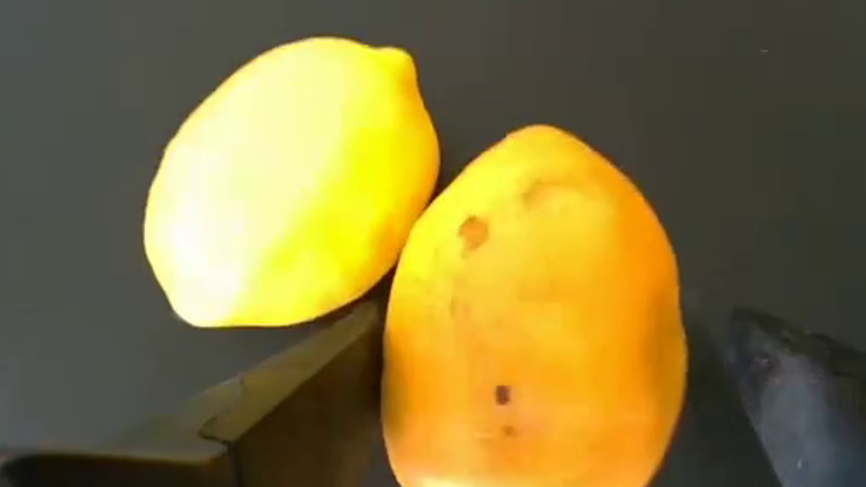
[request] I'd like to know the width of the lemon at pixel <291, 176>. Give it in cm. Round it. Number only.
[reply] 6
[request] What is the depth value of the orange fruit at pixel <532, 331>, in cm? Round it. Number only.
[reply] 8
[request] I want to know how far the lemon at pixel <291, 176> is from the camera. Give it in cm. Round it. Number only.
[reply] 10
